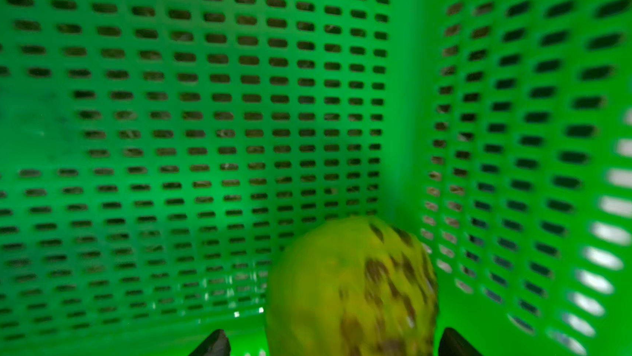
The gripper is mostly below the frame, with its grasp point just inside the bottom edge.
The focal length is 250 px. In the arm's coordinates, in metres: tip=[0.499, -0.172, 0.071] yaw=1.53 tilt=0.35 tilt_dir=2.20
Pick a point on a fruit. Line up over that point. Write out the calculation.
Fruit: pixel (352, 310)
Where the gripper would land: (309, 276)
Gap right in the image: about 0.003 m
Gap up in the image: about 0.021 m (measured parallel to the ground, though from here the point appears below the landing spot)
Image right, in the arm's axes = (cos(yaw), sin(yaw)) = (cos(1.53), sin(1.53)) = (0.041, 0.999)
Image up, in the arm's axes = (-sin(yaw), cos(yaw)) = (-0.999, 0.041)
Move = gap right * image right + gap up * image up = 0.003 * (0.041, 0.999) + 0.021 * (-0.999, 0.041) = (-0.021, 0.004) m
Target = tip + move = (0.499, -0.172) + (-0.021, 0.004) = (0.478, -0.168) m
Distance to move = sqrt((-0.021)^2 + 0.004^2) = 0.021 m
Lined up before the move (within 0.02 m)? 0.021 >= 0.02, so no
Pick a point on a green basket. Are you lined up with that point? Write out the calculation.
Green basket: pixel (200, 119)
Where the gripper would land: (309, 276)
Gap right in the image: about -0.044 m
Gap up in the image: about 0.078 m
Image right, in the arm's axes = (cos(yaw), sin(yaw)) = (cos(1.53), sin(1.53)) = (0.041, 0.999)
Image up, in the arm's axes = (-sin(yaw), cos(yaw)) = (-0.999, 0.041)
Move = gap right * image right + gap up * image up = -0.044 * (0.041, 0.999) + 0.078 * (-0.999, 0.041) = (-0.080, -0.041) m
Target = tip + move = (0.499, -0.172) + (-0.080, -0.041) = (0.419, -0.213) m
Distance to move = sqrt((-0.080)^2 + (-0.041)^2) = 0.090 m
Lined up (within 0.02 m)? 0.090 >= 0.02, so no
